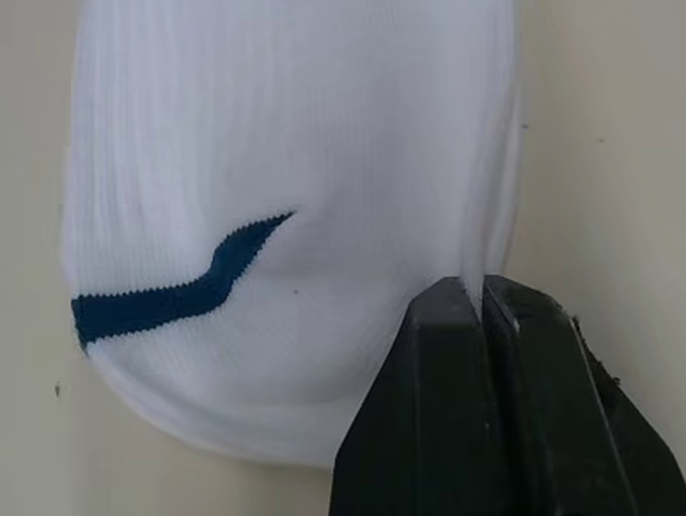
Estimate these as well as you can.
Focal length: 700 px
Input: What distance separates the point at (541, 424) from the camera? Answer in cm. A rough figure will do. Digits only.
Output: 6
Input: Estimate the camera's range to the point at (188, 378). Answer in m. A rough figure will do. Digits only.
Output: 0.10
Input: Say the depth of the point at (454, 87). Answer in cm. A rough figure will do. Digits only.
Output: 11
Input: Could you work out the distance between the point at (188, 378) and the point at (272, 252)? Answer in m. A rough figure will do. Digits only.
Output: 0.02
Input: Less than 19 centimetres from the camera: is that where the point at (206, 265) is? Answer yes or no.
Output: Yes.
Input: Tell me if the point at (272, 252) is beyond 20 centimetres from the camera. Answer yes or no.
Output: No.
